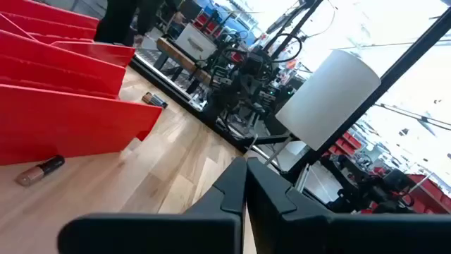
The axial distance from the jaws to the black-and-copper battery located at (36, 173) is 108 mm.
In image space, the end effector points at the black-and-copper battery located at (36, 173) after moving down.
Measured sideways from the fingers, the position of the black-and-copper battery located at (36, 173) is 208 mm to the left.
